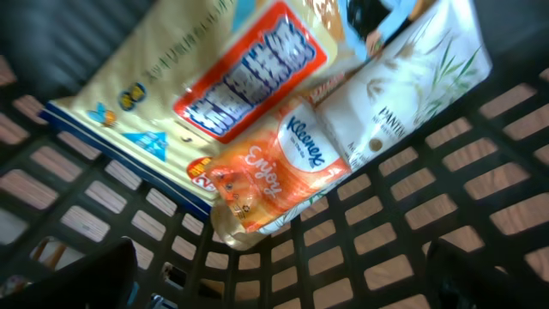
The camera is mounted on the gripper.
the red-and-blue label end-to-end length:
8.5 cm
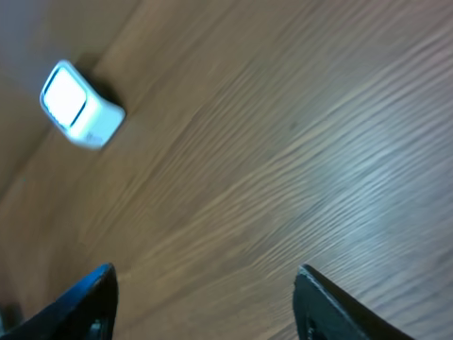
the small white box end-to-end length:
13.9 cm
